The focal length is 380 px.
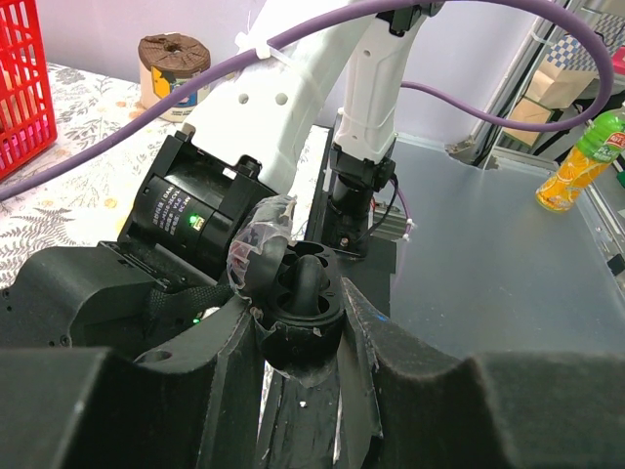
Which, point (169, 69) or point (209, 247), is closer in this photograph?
point (209, 247)

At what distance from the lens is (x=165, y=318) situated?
204mm

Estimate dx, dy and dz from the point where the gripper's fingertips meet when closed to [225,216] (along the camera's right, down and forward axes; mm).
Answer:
(-42, -30, 59)

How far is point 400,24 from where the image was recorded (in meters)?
0.31

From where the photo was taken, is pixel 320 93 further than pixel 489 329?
No

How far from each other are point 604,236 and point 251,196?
0.76 metres

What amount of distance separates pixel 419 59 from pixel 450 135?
0.18 meters

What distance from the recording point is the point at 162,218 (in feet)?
0.71

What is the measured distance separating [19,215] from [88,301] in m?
0.46

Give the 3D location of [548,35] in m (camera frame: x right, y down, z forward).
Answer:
(0.399, -0.331, 0.620)

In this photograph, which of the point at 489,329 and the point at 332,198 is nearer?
the point at 489,329

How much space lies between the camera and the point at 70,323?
14.9 cm

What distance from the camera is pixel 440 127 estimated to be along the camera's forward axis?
0.80 metres

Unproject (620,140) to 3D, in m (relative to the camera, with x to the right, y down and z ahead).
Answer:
(0.500, -0.155, 0.600)

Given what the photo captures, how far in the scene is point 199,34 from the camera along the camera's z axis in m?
0.73

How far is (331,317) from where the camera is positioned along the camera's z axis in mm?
102

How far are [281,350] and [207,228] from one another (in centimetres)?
12.3

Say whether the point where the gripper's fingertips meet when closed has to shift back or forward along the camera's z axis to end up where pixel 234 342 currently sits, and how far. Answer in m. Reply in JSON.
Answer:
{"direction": "back", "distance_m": 0.066}

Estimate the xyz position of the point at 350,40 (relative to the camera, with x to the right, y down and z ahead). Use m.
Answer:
(0.029, -0.126, 0.242)

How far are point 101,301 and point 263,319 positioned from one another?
94mm

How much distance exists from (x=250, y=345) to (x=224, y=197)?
0.456ft

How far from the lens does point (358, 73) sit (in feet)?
1.24

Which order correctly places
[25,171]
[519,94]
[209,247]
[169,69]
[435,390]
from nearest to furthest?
[435,390], [209,247], [25,171], [169,69], [519,94]

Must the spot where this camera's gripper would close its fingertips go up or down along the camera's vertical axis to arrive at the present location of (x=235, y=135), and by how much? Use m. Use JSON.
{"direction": "up", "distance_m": 0.075}

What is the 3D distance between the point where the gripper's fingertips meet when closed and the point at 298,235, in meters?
0.41

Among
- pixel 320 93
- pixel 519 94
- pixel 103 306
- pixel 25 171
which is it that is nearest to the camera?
pixel 103 306

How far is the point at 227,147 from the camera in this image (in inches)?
8.43
